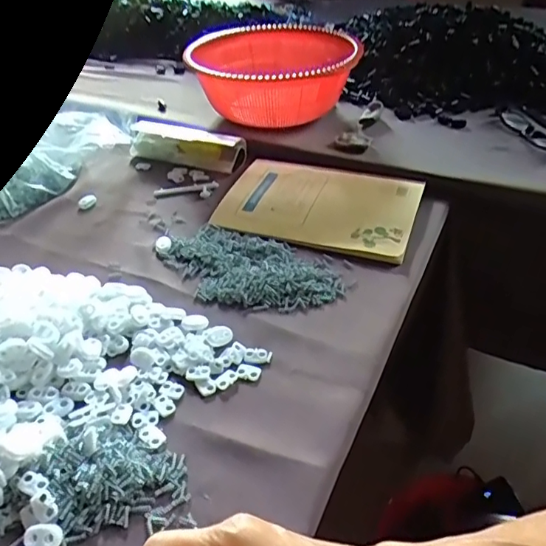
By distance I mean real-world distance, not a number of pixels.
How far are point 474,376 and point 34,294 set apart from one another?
2.090 ft

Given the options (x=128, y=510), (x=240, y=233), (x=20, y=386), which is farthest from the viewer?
(x=240, y=233)

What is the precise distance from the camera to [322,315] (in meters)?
0.461

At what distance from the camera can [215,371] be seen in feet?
1.354

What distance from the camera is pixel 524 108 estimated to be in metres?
0.704

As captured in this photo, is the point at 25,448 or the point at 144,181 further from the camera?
the point at 144,181

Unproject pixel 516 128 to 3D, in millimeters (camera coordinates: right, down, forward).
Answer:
(321, -192, 703)

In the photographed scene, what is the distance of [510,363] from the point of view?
762mm

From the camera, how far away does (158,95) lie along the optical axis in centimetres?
84.4

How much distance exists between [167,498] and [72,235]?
340mm

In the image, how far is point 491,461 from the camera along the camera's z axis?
858 mm

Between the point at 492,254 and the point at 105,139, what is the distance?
19.51 inches

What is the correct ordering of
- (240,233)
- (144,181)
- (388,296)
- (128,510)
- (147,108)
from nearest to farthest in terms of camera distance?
(128,510) < (388,296) < (240,233) < (144,181) < (147,108)

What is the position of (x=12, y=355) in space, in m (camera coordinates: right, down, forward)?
(-0.198, 0.063, 0.405)

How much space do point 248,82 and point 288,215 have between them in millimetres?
195

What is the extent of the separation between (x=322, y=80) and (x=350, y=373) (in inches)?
15.59

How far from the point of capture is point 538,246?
60.4 centimetres

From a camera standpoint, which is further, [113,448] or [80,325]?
[80,325]

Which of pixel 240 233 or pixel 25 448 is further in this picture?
pixel 240 233

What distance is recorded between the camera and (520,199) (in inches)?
22.37

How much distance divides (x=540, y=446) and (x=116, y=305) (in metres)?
0.703

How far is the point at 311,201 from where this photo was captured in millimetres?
593

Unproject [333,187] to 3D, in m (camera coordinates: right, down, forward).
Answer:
(0.071, -0.100, 0.619)
